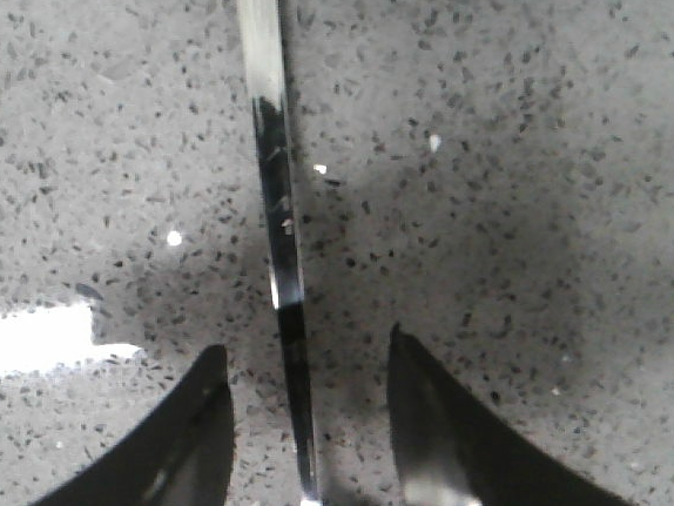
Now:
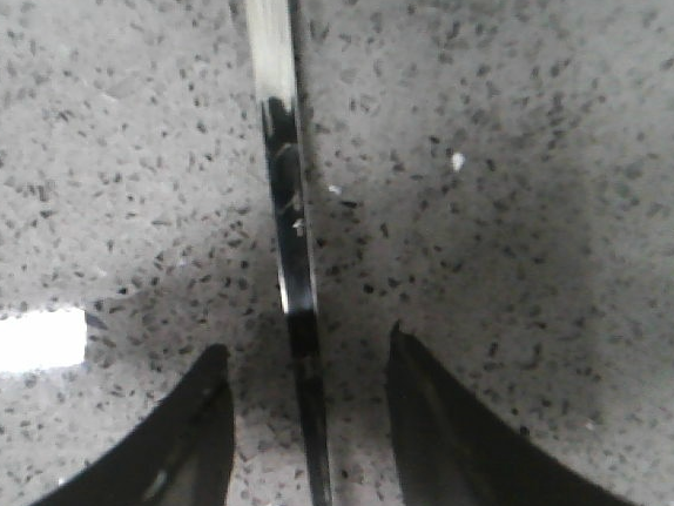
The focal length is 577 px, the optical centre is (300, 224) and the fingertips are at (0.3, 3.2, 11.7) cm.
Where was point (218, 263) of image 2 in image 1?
[209, 238]
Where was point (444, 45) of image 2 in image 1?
[423, 32]
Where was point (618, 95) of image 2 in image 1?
[584, 81]
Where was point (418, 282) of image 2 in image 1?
[397, 256]
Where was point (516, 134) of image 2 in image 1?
[489, 117]
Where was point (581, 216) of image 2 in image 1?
[549, 195]
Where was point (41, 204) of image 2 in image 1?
[40, 181]
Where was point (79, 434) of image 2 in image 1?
[76, 401]
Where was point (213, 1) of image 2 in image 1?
out of view
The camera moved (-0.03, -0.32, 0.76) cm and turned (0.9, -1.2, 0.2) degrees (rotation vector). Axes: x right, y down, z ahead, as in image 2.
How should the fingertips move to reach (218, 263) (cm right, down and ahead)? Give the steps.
Match in image 1: (209, 238)
Lens distortion: small
Corrected for the turn = (209, 238) rotated by (-0.9, 1.2, -0.2) degrees = (221, 247)
Parallax in y = 247 - 263 = -16 px
Pixels from centre = 247 - 224 = 23 px
Depth = (focal length × move down - pixels from centre × move ahead) / parallax = (577 × (-0.32) - 23 × 0.76) / (-16) = (-184.64 - 17.48) / (-16) = -202.12 / (-16) = 12.6 cm
Right of the camera = (x - centre x) × depth / focal length = (218 - 300) × 12.6 / 577 = -1.8 cm
Down from the camera = (y - centre y) × depth / focal length = (263 - 224) × 12.6 / 577 = 0.9 cm
Offset = (right, down, depth) - fingertips = (-1.8, 0.9, 12.6) - (0.3, 3.2, 11.7) = (-2.1, -2.3, 0.9) cm
Would closing now pinch that exact spot? no
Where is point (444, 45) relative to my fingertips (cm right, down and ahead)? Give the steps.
Match in image 1: (423, 32)
Lens distortion: small
Corrected for the turn = (423, 32) rotated by (-0.9, 1.2, -0.2) degrees = (434, 41)
Parallax in x = 434 - 444 = -10 px
Pixels from centre = 434 - 300 = 134 px
Depth = (focal length × move right - pixels from centre × move ahead) / parallax = (577 × (-0.03) - 134 × 0.76) / (-10) = (-17.31 - 101.84) / (-10) = -119.15 / (-10) = 11.9 cm
Right of the camera = (x - centre x) × depth / focal length = (444 - 300) × 11.9 / 577 = 3.0 cm
Down from the camera = (y - centre y) × depth / focal length = (45 - 224) × 11.9 / 577 = -3.7 cm
Offset = (right, down, depth) - fingertips = (3.0, -3.7, 11.9) - (0.3, 3.2, 11.7) = (2.7, -6.9, 0.2) cm
Would closing now pinch that exact spot? no
